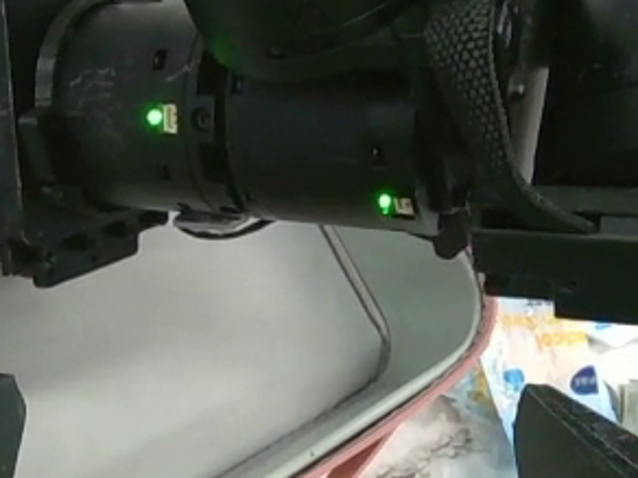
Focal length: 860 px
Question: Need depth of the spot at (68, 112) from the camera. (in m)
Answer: 0.223 m.

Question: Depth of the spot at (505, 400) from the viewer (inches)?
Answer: 16.7 in.

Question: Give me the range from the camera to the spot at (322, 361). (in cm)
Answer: 40.3 cm.

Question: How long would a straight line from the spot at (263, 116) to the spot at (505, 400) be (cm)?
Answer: 26.8 cm.

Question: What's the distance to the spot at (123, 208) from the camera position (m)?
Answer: 0.247 m.

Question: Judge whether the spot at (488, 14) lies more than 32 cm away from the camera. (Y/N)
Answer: N.

